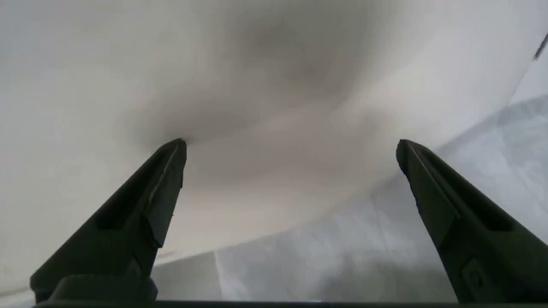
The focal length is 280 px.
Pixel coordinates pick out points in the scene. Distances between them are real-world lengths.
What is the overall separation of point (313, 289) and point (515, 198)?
524 mm

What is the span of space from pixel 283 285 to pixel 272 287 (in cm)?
4.3

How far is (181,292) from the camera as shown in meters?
0.803

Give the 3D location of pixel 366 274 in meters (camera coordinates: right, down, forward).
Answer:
(0.228, 0.299, 0.697)

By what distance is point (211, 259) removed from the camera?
89.6 centimetres

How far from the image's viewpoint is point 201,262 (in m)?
0.868

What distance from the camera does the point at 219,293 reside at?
889 millimetres

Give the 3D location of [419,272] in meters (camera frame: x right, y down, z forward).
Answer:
(0.324, 0.267, 0.630)

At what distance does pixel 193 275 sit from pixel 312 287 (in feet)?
1.171

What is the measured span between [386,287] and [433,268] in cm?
11.8

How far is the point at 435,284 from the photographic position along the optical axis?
2.000 feet

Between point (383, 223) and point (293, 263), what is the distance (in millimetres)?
294

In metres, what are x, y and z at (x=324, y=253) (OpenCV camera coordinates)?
(0.134, 0.273, 0.770)

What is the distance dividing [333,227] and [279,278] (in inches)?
9.74

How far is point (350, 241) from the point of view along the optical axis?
2.394 feet

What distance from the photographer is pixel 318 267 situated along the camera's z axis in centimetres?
77.6

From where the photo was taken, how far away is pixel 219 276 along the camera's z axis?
3.000 ft

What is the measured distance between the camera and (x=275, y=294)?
0.858 meters
